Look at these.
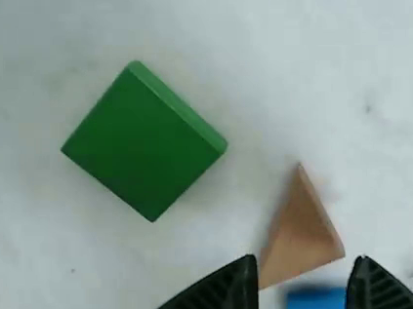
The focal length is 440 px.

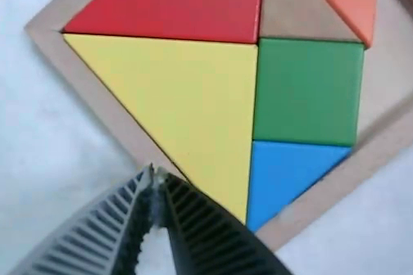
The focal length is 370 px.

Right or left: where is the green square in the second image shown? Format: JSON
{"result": "right"}
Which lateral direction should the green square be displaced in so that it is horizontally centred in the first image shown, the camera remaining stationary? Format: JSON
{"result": "right"}
